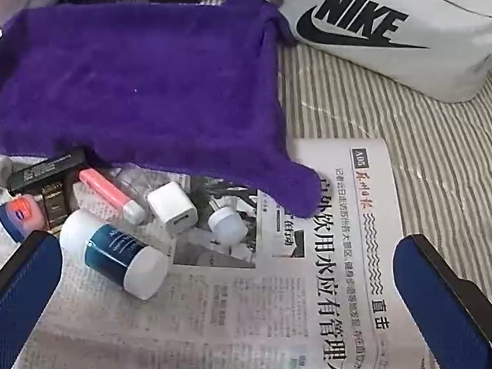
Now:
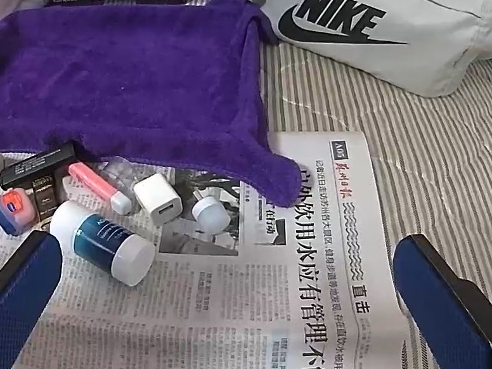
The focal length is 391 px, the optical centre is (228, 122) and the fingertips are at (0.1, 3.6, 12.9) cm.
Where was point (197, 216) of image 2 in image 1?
[213, 227]
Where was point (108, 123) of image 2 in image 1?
[118, 126]
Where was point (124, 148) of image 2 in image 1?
[135, 153]
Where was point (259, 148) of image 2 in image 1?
[276, 155]
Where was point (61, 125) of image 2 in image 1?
[70, 128]
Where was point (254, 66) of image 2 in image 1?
[271, 69]
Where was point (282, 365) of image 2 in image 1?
out of view
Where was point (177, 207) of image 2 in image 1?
[193, 217]
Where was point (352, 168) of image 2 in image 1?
[373, 178]
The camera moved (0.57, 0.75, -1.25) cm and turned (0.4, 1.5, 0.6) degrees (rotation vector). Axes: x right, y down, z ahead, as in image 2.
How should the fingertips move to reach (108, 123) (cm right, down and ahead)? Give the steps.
In image 1: (118, 126)
Lens distortion: small
Corrected for the turn = (118, 126) rotated by (-0.4, -1.5, -0.6) degrees = (107, 130)
Disparity in y = 130 - 123 = 7 px, too small to triangulate
Depth by eye: about 36.7 cm
Right of the camera: about -11.6 cm
Down from the camera: about 0.1 cm
From the fingertips = (right, down, depth) - fingertips = (-11.6, 0.1, 36.7) - (0.1, 3.6, 12.9) = (-11.7, -3.5, 23.8) cm
Between the fingers? no
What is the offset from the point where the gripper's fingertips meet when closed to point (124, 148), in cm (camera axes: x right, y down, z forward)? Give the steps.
In image 1: (135, 153)
Lens distortion: small
Corrected for the turn = (135, 153) rotated by (-0.4, -1.5, -0.6) degrees = (124, 157)
Disparity in y = 157 - 148 = 9 px, too small to triangulate
Depth by eye: about 32.5 cm
Right of the camera: about -8.8 cm
Down from the camera: about 2.2 cm
From the fingertips = (right, down, depth) - fingertips = (-8.8, 2.2, 32.5) - (0.1, 3.6, 12.9) = (-8.9, -1.4, 19.6) cm
Between the fingers? no
